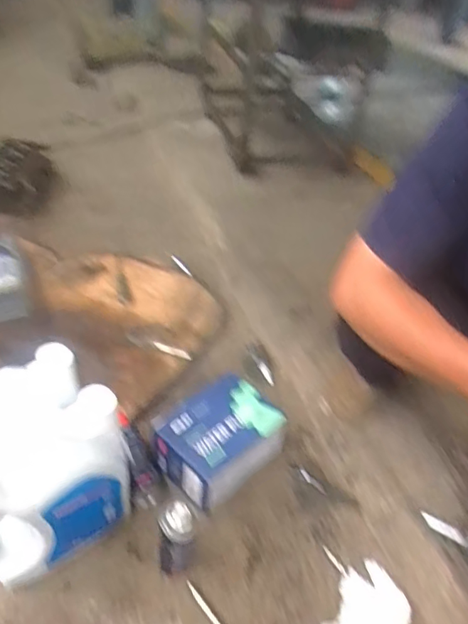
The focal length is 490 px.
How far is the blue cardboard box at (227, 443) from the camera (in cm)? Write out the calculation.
Endpoints: (167, 480), (261, 393)
Actual span ≈ 24.9 cm
Apparent span = √((261 − 167)² + (480 − 393)²) = 128 px
Distance from the camera = focal length × actual span ÷ apparent span = 490 × 24.9 ÷ 128 = 95.3 cm
